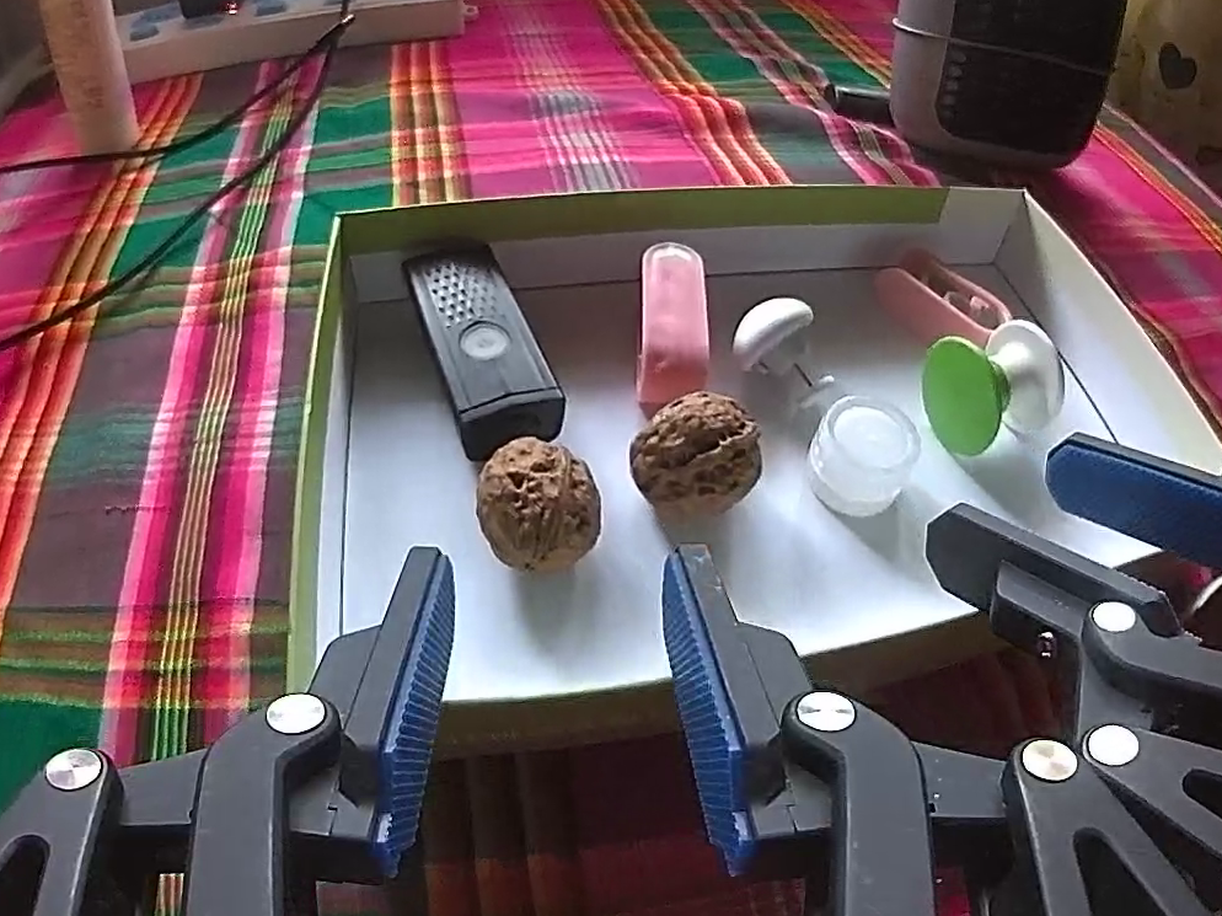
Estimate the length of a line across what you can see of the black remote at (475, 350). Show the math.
Physical size ~ 2.5 cm
Opposite edges: (437, 364), (530, 332)
Apparent size = sqrt((530 - 437)**2 + (364 - 332)**2) = 98 px
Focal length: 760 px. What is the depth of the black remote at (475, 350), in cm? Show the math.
Depth = focal length * physical size / apparent size = 760 * 2.5 / 98 = 19.4 cm
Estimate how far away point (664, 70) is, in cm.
36.9
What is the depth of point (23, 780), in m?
0.125
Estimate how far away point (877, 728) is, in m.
0.072
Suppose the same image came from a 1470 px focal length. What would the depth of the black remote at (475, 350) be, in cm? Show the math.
Depth = focal length * physical size / apparent size = 1470 * 2.5 / 98 = 37.5 cm
